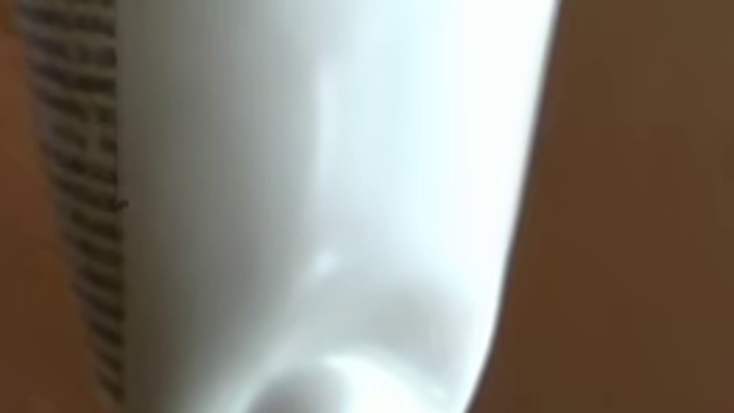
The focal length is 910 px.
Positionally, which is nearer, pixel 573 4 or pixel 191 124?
pixel 191 124

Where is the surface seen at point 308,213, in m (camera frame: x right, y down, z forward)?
(-0.005, 0.000, 0.072)

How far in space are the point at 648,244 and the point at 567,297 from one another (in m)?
0.090

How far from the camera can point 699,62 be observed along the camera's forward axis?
1.314 ft

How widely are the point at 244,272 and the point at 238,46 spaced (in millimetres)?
18

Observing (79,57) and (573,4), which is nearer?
(79,57)

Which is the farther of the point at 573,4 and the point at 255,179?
the point at 573,4

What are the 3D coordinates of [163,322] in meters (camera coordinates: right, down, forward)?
(-0.016, 0.009, 0.072)

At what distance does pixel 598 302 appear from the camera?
60.7cm

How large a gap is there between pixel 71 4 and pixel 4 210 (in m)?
0.327

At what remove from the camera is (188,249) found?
70 millimetres

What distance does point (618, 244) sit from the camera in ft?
1.768

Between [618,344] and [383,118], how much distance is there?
2.037 ft

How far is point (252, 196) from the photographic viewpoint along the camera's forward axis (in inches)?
2.74

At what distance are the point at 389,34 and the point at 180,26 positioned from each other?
0.053 feet

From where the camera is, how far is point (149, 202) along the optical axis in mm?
69

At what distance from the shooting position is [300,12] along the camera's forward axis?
0.066 metres

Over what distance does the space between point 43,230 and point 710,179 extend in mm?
327

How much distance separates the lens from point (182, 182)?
6.9cm

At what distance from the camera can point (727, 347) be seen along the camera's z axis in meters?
0.637

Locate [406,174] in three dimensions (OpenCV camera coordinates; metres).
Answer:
(0.003, -0.003, 0.075)
